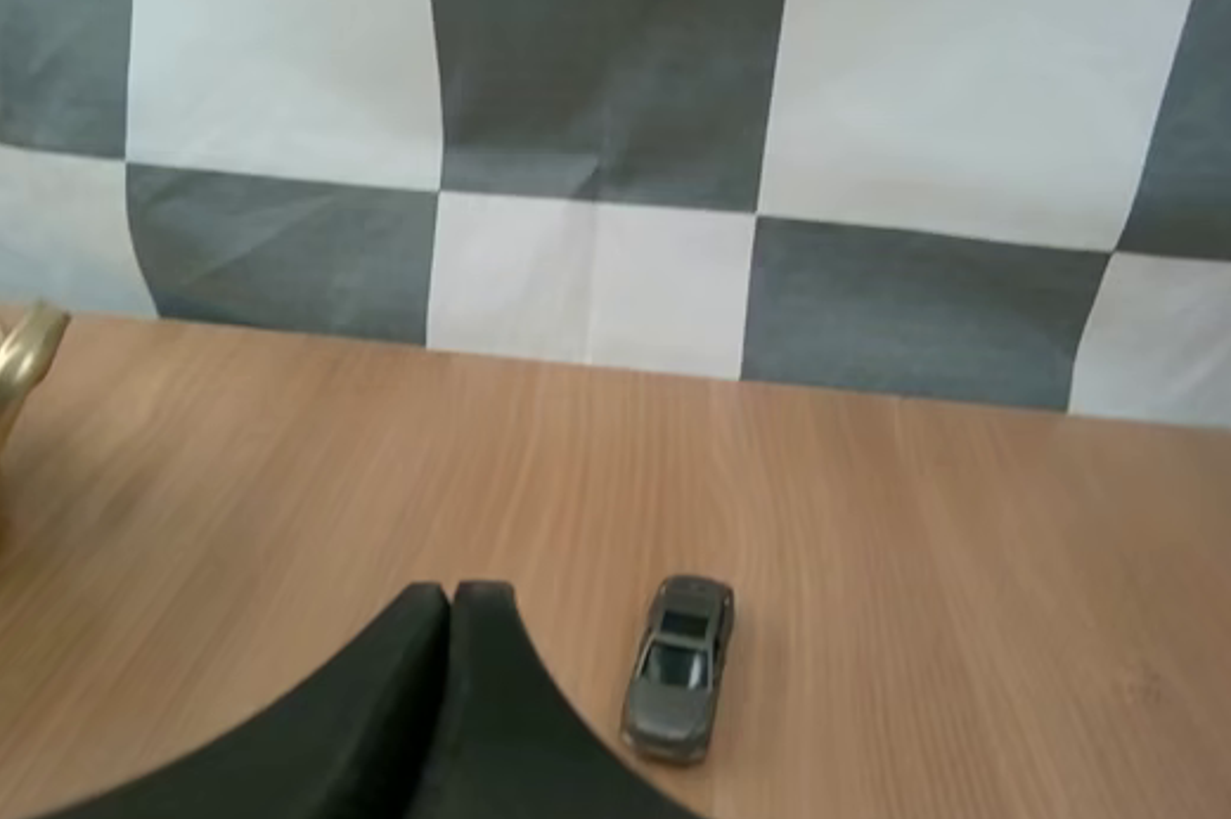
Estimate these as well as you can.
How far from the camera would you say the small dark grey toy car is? 27.2cm.
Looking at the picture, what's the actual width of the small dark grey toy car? 2.5cm.
